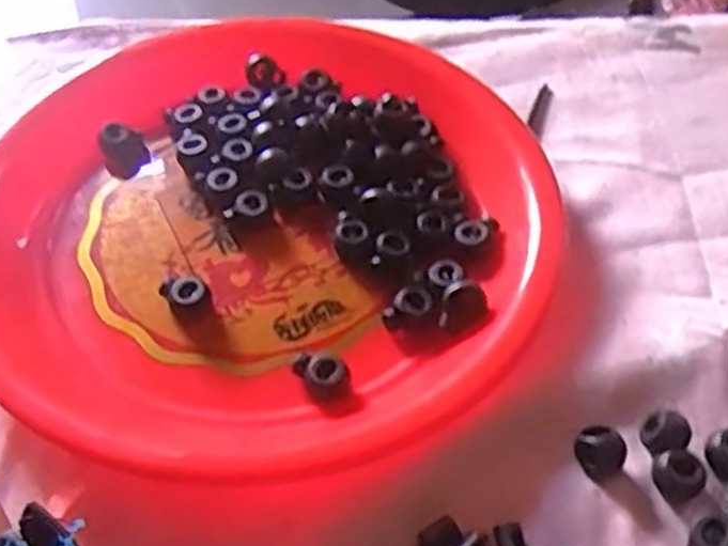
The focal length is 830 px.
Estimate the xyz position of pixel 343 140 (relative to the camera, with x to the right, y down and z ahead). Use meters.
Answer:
(-0.010, -0.063, 0.391)

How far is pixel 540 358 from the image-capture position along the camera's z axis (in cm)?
31.9

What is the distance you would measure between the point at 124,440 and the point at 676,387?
0.689 feet

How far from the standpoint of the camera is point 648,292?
36.2 centimetres

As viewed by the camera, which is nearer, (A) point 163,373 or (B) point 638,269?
(A) point 163,373

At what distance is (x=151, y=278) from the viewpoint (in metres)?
0.36

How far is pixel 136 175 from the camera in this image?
1.332ft

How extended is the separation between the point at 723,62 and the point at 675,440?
0.799 feet

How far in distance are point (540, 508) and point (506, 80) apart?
9.49 inches

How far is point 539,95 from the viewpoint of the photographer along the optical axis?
44.1 cm

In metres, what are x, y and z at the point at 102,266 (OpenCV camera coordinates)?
(-0.117, -0.003, 0.363)

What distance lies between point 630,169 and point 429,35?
0.14m

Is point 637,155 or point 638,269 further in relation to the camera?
point 637,155

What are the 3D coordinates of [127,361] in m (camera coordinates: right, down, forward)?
(-0.097, 0.036, 0.334)

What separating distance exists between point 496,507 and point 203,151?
8.29 inches

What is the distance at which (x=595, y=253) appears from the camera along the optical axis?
36.7 centimetres

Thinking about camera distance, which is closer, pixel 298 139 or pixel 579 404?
pixel 579 404

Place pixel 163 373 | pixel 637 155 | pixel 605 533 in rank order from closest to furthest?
pixel 605 533 < pixel 163 373 < pixel 637 155

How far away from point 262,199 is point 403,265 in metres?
0.07

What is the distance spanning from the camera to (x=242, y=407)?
32.4cm

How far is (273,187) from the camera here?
37.9 cm

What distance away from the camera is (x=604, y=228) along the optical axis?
1.255ft

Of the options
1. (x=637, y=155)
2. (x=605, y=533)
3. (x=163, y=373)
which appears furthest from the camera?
(x=637, y=155)
